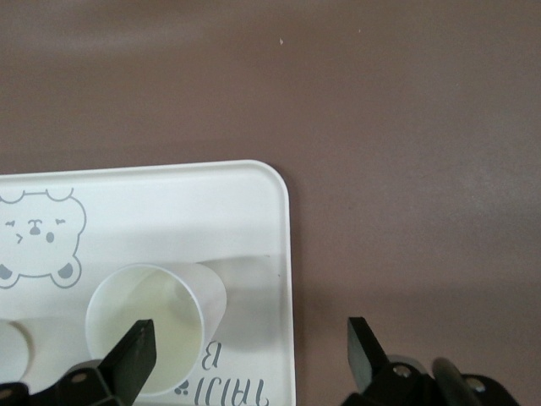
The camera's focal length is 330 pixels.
Exercise: find the lateral displacement from the fingertips to the printed bear. -> 7.9 inches left to line up with the printed bear.
Compute the lateral displacement of the tray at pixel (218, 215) from the center of the fingertips. -> I'd say 1.3 inches left.
Vertical misalignment, gripper frame, to the tray: how much and which way? -> 1.5 inches up relative to the gripper axis.
How far ahead of your fingertips is the printed bear, counting only the way the gripper faces? -> Looks like 5.6 inches.
